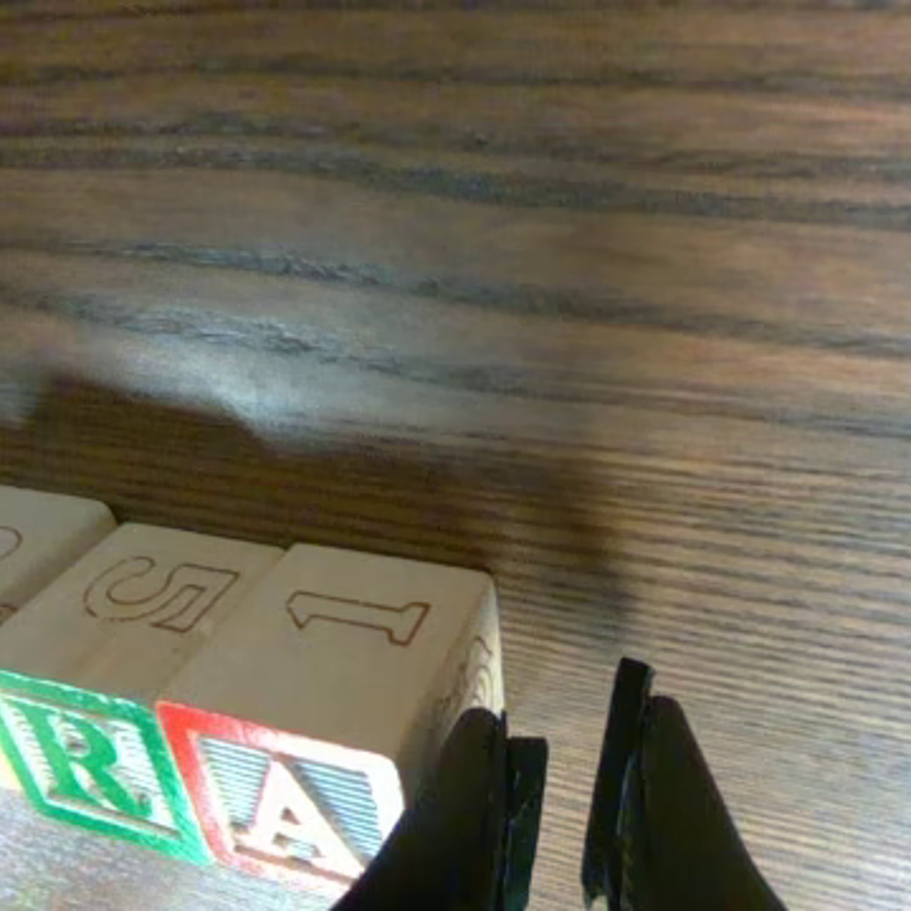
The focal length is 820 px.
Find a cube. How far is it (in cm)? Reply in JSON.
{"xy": [309, 709], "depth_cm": 8.8}
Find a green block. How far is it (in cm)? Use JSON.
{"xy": [79, 737], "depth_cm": 9.8}
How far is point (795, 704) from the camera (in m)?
0.102
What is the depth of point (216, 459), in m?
0.112
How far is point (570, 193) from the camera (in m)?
0.080
